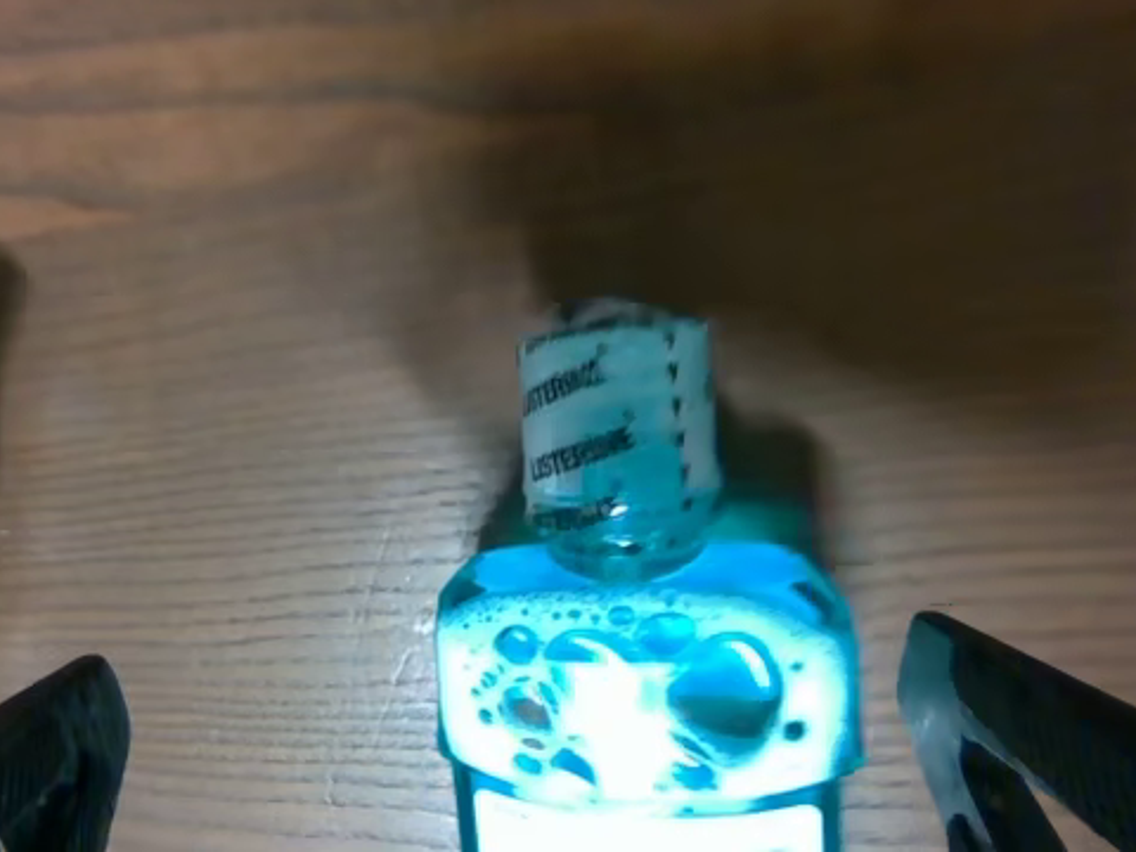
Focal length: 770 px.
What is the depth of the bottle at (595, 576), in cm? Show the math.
Physical span ~ 6.0 cm
Opposite edges: (455, 576), (824, 576)
Span in pixels = 824 - 455 = 369 px
Distance from the camera = focal length * physical span / span in pixels = 770 * 6.0 / 369 = 12.5 cm
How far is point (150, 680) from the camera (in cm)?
18.4
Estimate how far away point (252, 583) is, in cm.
17.4
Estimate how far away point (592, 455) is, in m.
0.121
